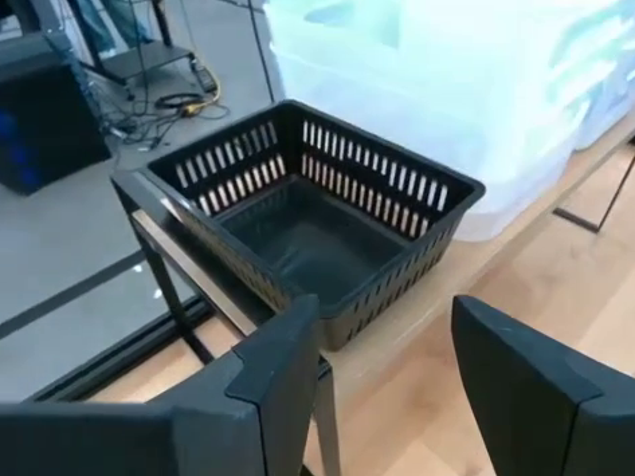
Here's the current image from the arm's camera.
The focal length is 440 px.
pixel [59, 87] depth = 2.0 m
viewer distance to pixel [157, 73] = 3.0 m
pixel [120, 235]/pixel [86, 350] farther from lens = pixel [120, 235]
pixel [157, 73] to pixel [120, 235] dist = 1.6 m
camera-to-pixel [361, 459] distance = 0.3 m
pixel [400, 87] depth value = 0.2 m
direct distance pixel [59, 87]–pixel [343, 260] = 2.2 m
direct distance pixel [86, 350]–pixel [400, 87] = 1.5 m
